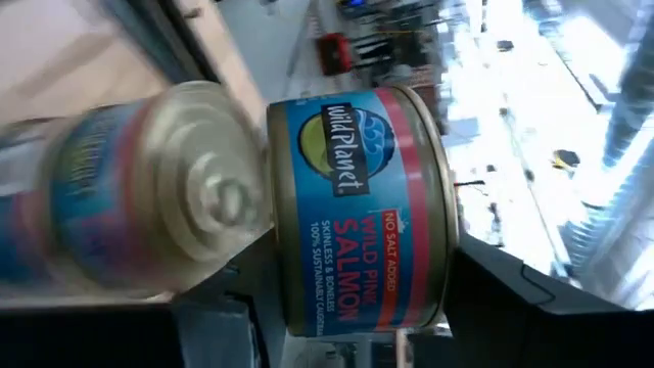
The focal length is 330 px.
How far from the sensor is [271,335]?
77 millimetres

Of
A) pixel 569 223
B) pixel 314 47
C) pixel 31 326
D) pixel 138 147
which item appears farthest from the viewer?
pixel 314 47

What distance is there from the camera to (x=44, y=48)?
27.8cm

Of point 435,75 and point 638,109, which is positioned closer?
point 638,109

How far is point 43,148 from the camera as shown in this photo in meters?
0.116

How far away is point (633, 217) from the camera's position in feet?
10.111

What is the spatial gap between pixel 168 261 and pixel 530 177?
4.484m

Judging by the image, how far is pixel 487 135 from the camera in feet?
13.389

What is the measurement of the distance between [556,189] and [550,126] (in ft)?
2.330

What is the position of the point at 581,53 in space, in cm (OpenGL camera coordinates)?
(264.1, 134.0, -336.6)

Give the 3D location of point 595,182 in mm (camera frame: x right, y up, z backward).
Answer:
(2774, 21, -3363)

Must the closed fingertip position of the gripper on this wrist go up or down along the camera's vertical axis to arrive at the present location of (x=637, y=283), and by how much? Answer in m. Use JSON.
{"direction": "down", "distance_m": 0.899}

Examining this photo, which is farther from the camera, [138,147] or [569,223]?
[569,223]

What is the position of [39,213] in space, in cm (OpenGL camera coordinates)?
(-9.5, -1.0, -11.0)

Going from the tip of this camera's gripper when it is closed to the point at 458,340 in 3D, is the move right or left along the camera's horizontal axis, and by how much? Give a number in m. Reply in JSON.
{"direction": "right", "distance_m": 0.024}

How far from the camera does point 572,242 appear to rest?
3.562 m

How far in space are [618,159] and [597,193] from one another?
0.387m

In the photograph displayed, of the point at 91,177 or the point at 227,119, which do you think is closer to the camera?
the point at 91,177

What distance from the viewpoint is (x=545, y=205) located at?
373.2 centimetres

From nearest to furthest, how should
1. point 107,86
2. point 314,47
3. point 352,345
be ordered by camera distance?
point 107,86 < point 352,345 < point 314,47

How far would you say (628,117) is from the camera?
3.017 meters

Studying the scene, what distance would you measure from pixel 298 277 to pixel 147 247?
2.27 inches

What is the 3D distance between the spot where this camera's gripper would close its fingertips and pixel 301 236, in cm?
3.2

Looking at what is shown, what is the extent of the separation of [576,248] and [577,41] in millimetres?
2169

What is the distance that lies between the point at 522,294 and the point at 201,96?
121 mm

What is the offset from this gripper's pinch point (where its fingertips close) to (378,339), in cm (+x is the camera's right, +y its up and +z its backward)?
(44.9, -129.2, -268.4)

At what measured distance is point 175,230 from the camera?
10.9 centimetres
